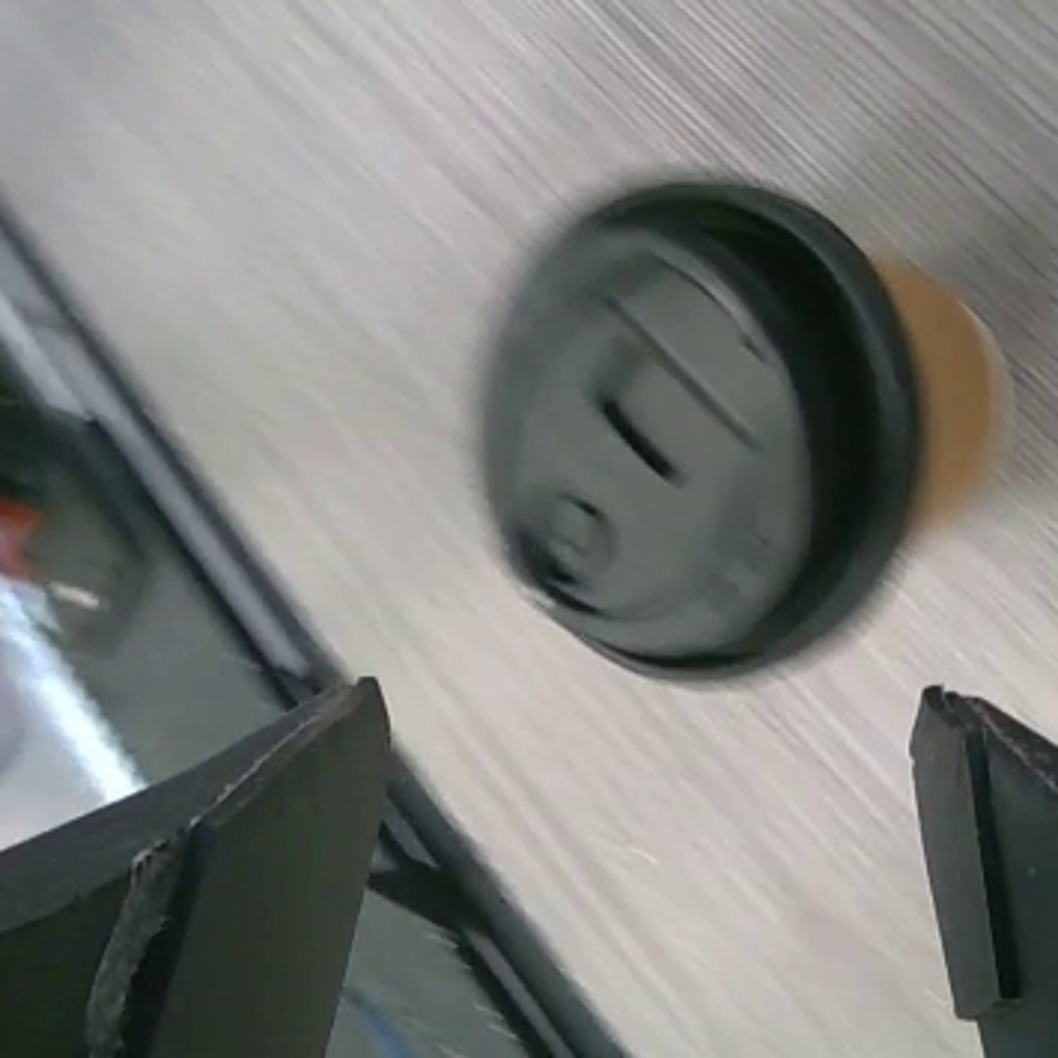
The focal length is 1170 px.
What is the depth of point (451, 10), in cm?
32.8
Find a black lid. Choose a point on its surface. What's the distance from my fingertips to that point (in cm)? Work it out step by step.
Where the fingertips would meet: pixel (650, 721), depth ≈ 14.9 cm
Black lid: pixel (704, 400), depth ≈ 18.5 cm
Forward = object depth - fingertip depth = 18.5 - 14.9 = 3.6 cm
Right of the fingertips ≈ 0.8 cm
Down from the fingertips ≈ -4.6 cm
Distance = √(forward² + right² + down²) = √(3.6² + 0.8² + (-4.6)²) = 5.9 cm
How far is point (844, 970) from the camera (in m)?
0.317
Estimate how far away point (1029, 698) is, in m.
0.273
